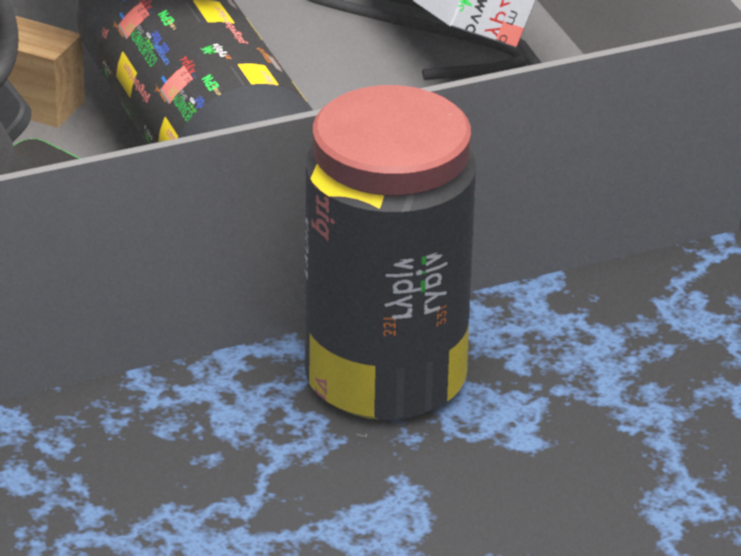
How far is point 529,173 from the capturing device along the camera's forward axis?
1.460m

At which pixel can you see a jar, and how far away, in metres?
(388, 251), 1.344 metres

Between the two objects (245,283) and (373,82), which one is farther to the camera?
(373,82)

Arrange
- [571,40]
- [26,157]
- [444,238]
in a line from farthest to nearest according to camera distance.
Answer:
[571,40]
[26,157]
[444,238]

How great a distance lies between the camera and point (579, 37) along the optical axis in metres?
1.659

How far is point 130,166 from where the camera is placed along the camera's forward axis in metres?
1.367

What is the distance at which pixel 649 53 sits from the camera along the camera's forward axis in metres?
1.447

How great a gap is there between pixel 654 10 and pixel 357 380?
0.293m

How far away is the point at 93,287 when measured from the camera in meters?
1.397

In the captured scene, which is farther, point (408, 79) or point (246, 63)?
point (408, 79)

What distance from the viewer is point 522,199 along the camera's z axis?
1467mm

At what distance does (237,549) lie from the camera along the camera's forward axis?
1.332 metres

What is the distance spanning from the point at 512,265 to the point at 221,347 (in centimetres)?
15.0

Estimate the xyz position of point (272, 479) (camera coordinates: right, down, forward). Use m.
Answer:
(-0.043, 0.090, 1.371)

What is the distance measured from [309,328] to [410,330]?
0.176 ft

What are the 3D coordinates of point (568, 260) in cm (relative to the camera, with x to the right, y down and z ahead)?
(9.6, -0.8, 150.1)

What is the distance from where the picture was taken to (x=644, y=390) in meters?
1.427

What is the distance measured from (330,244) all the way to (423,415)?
10.4 cm
